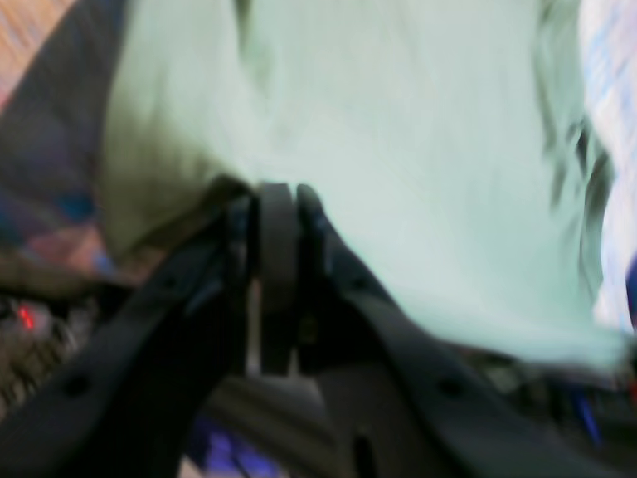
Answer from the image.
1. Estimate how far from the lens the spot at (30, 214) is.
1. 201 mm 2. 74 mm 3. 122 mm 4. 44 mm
1.
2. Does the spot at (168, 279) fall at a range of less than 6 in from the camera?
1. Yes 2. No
1.
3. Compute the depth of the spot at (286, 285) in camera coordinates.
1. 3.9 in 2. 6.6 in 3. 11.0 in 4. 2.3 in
1.
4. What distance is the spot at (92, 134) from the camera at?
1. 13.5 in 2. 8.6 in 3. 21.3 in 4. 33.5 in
2.
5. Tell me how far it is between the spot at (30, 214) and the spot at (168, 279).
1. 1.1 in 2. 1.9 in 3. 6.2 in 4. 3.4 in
3.
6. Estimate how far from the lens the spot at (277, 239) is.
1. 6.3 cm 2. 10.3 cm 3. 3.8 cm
2.
